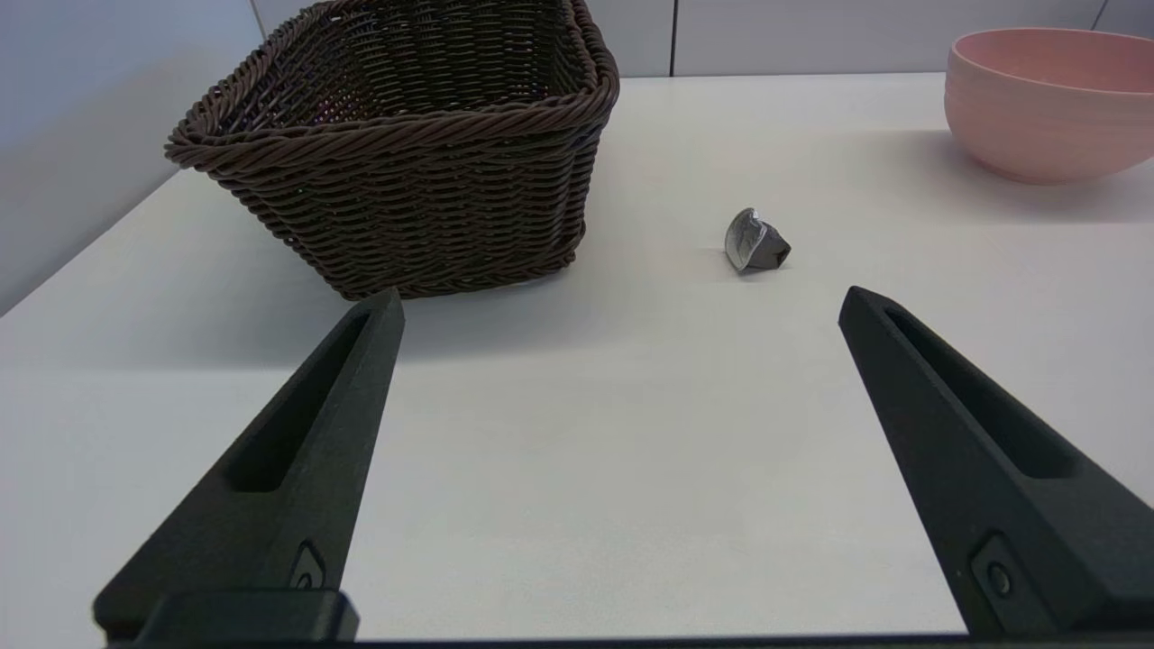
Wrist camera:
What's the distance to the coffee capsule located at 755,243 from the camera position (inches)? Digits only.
12.3
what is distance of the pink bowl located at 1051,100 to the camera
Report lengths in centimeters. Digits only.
33.7
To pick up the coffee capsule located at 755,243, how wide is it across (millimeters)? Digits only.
35
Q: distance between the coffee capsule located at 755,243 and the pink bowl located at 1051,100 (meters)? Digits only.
0.203
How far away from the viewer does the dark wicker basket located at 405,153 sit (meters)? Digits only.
0.237
